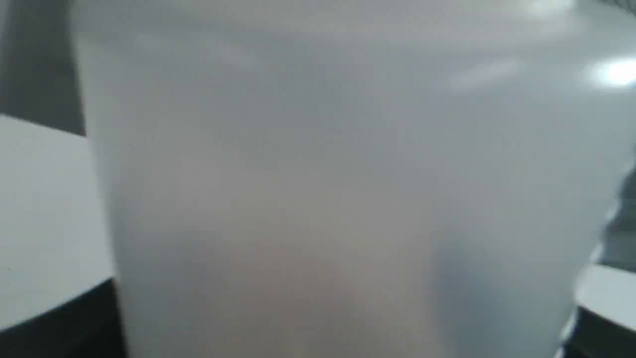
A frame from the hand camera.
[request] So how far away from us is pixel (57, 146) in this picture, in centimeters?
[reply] It's 37.6 cm away.
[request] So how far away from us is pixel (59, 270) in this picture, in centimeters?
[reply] It's 30.4 cm away.
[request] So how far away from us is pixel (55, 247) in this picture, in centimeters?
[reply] It's 31.4 cm away.
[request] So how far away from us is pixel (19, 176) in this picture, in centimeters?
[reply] It's 34.4 cm away.
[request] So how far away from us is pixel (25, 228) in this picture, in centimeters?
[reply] It's 31.5 cm away.
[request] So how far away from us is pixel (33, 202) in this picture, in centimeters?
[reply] It's 33.2 cm away.
